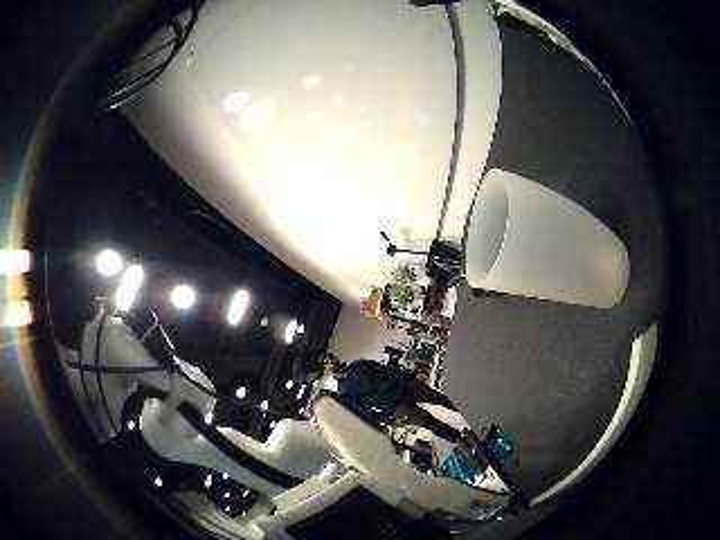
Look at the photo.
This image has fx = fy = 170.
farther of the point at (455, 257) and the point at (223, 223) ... point at (223, 223)
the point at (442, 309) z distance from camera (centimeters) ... 143
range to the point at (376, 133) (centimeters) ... 65
